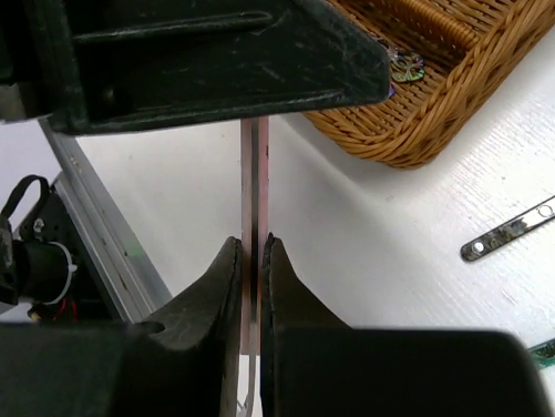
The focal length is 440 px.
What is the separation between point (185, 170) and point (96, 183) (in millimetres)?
129

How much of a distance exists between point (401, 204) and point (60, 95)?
10.49 inches

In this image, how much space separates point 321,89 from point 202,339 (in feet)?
0.220

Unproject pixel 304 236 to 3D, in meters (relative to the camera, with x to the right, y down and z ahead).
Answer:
(0.022, 0.023, 0.356)

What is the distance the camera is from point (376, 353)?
0.107 feet

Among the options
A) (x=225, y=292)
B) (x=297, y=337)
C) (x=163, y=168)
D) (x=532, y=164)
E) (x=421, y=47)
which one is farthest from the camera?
(x=163, y=168)

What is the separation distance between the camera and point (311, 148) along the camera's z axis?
1.204ft

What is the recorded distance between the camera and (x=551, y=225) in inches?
10.94

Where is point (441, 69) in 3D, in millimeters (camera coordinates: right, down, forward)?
(121, -103, 318)

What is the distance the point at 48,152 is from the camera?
0.531 metres

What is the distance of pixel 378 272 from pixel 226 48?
25.1cm

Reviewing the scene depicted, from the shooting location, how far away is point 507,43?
9.81 inches

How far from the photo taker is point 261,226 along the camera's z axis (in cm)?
14.5

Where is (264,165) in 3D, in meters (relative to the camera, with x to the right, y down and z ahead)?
(-0.004, -0.014, 0.141)

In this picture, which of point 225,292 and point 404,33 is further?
point 404,33

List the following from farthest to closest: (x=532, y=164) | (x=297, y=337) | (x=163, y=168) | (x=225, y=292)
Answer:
(x=163, y=168)
(x=532, y=164)
(x=225, y=292)
(x=297, y=337)

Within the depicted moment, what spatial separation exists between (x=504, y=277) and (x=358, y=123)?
15.1cm

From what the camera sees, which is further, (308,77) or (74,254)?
(74,254)

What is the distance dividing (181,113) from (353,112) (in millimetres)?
258

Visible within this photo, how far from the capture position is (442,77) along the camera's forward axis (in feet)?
1.039

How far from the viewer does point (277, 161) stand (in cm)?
38.0

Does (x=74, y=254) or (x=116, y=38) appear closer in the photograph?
(x=116, y=38)

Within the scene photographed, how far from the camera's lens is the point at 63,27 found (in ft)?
0.320
